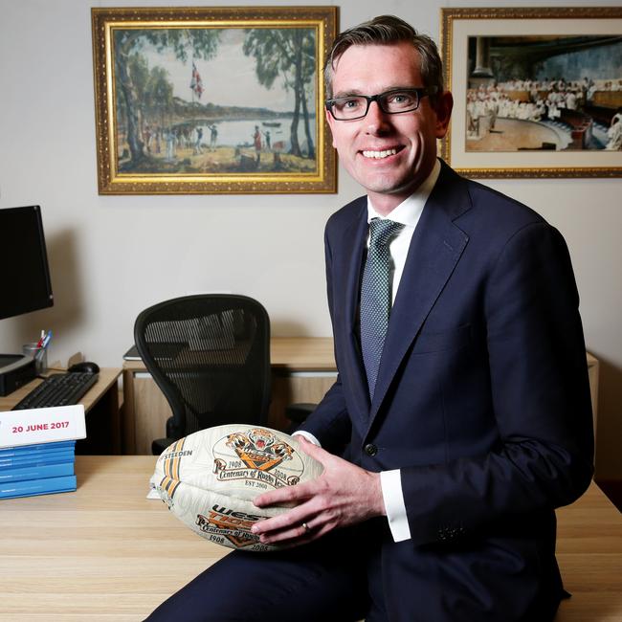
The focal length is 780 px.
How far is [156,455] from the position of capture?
219cm

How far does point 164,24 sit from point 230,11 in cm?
28

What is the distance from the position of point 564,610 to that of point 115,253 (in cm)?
251

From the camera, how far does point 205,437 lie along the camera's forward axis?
4.57ft

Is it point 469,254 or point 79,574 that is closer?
point 469,254

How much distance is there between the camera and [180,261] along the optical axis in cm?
343

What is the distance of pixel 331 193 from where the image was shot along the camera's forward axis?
337 centimetres

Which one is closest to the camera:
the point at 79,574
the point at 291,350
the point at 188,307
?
the point at 79,574

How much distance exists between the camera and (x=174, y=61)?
3.27 m

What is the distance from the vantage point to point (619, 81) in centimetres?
329

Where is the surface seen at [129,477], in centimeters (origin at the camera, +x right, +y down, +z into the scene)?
(-46, 42, 196)

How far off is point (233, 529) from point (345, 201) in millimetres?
2230

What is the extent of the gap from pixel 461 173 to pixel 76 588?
243 cm

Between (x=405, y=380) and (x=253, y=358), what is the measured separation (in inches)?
54.8

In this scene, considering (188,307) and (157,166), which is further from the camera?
(157,166)

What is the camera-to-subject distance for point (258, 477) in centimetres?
131

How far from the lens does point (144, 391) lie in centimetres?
304

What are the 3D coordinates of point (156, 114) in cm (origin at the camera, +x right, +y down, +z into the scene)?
(-66, -84, 331)

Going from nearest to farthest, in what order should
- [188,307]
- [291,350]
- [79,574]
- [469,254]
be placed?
[469,254], [79,574], [188,307], [291,350]

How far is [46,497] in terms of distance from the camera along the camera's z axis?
1851 millimetres

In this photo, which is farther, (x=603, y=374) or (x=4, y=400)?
(x=603, y=374)

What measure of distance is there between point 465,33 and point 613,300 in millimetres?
1340

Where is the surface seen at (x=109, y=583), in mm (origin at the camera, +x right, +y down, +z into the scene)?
(-390, 528, 1504)
